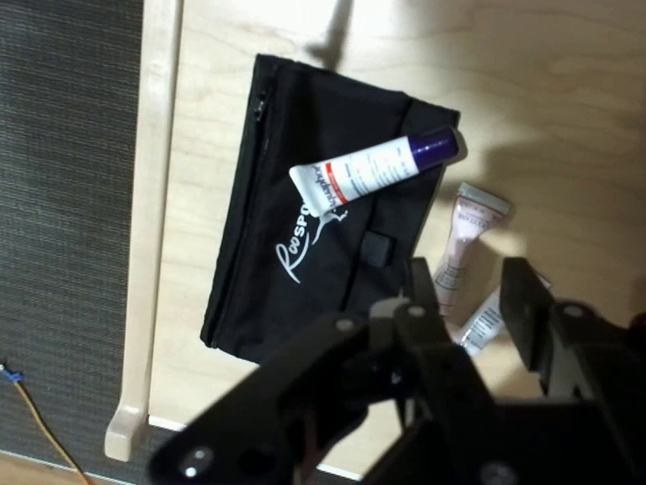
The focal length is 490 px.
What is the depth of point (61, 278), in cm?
115.1
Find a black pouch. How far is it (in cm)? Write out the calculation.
Position in the image: (305, 267)
Edges: (231, 199), (412, 250)
Size in the image = sqrt((412 - 231)^2 + (250 - 199)^2) = 188 px
Real size ≈ 9.9 cm
Distance = focal length * real size / size in the image = 490 * 9.9 / 188 = 25.8 cm
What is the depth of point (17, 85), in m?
1.00
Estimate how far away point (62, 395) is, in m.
1.27
